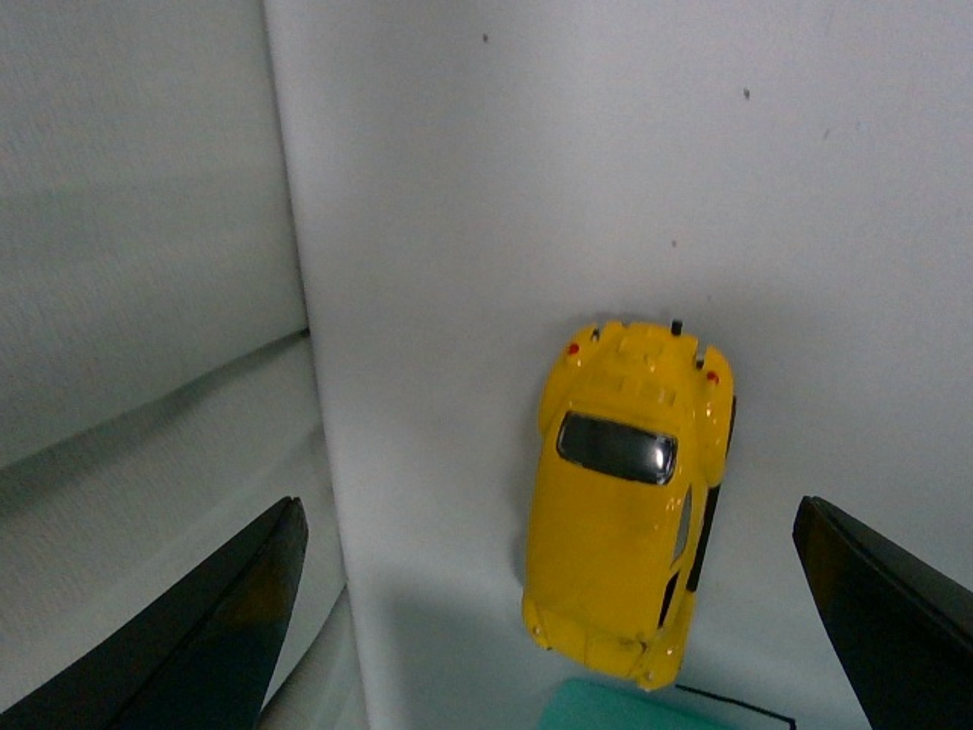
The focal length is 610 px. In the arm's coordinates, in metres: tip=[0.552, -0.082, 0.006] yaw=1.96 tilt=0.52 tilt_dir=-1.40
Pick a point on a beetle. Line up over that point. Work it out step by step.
Beetle: pixel (624, 510)
Where the gripper would land: (614, 407)
Error right in the image: about 0.007 m
Error up in the image: about -0.019 m
Image right, in the arm's axes = (cos(yaw), sin(yaw)) = (cos(1.96), sin(1.96)) = (-0.379, 0.925)
Image up, in the arm's axes = (-sin(yaw), cos(yaw)) = (-0.925, -0.379)
Move = error right * image right + error up * image up = 0.007 * (-0.379, 0.925) + (-0.019) * (-0.925, -0.379) = (0.015, 0.014) m
New position = tip + move = (0.552, -0.082) + (0.015, 0.014) = (0.567, -0.068) m
Distance to move = sqrt(0.015^2 + 0.014^2) = 0.021 m
Lined up before the move (within 0.02 m)? 0.021 >= 0.02, so no
